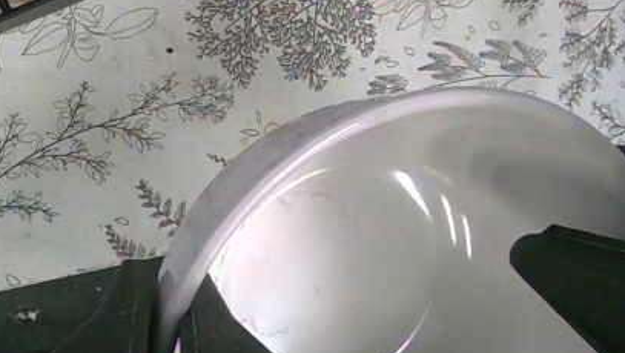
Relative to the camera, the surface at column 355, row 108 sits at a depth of 12 cm.
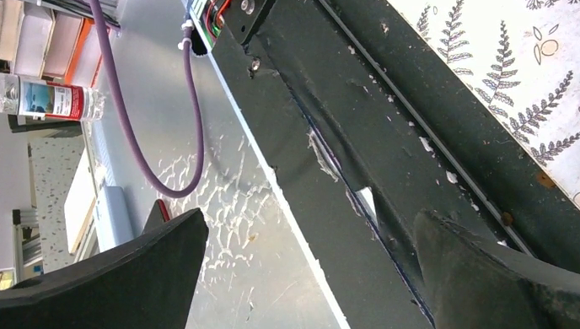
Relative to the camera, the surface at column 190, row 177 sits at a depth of 43 cm.
